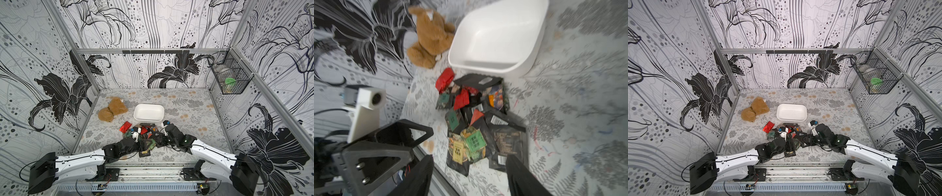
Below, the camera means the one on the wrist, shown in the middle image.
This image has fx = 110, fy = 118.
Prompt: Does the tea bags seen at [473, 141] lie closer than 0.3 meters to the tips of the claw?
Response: Yes

